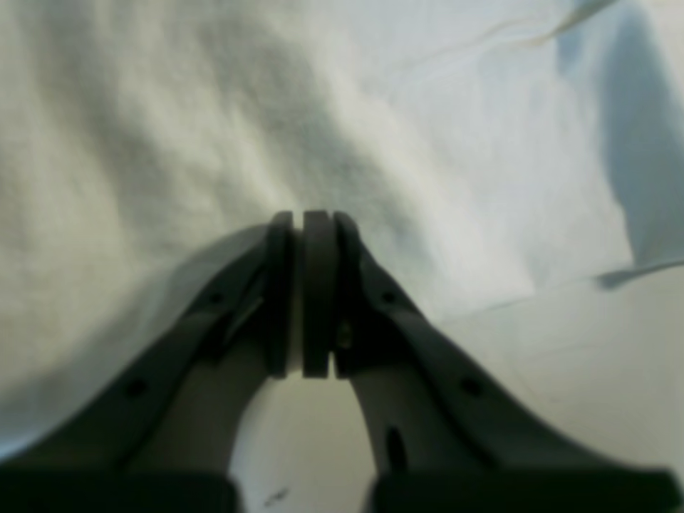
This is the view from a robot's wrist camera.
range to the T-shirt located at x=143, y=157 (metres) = 0.11
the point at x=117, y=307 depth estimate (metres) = 0.10
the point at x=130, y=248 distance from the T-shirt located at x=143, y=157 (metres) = 0.03
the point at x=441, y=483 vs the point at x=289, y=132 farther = point at x=289, y=132
